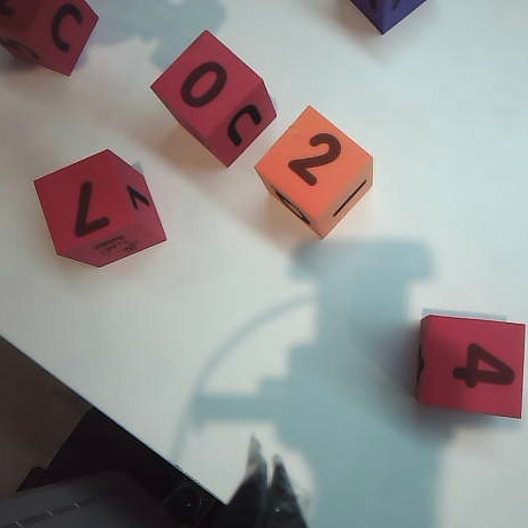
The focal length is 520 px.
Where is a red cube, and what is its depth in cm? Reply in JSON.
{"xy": [472, 358], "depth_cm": 28.0}
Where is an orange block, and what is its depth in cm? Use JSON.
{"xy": [316, 169], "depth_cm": 30.4}
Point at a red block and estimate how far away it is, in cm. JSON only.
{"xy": [96, 203], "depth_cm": 31.3}
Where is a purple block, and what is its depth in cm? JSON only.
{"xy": [382, 22], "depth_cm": 35.3}
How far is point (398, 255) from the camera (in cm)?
34.2
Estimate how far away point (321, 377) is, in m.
0.335
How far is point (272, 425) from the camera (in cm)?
33.3
